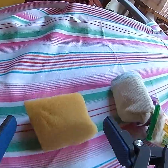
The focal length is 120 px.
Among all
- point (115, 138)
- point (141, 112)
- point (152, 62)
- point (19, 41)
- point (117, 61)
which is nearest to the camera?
point (115, 138)

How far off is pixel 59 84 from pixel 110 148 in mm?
120

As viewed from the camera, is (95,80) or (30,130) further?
(95,80)

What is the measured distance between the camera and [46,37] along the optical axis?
187 mm

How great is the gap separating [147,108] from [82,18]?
0.219 m

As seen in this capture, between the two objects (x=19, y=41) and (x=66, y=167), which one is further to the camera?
(x=19, y=41)

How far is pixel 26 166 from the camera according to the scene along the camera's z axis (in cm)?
10.7

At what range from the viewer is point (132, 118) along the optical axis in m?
0.162

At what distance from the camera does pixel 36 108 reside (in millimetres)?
113

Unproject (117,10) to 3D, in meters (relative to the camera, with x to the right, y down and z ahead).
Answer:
(0.424, -0.821, 1.194)

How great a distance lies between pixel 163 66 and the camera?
0.319m

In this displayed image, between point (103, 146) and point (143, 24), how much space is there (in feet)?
1.508

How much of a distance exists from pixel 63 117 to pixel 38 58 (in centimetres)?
10.2

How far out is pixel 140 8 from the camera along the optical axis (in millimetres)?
666

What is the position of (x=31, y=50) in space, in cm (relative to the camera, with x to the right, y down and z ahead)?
(-7.8, -5.1, 16.8)

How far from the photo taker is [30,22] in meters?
0.196

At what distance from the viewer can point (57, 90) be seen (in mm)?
168
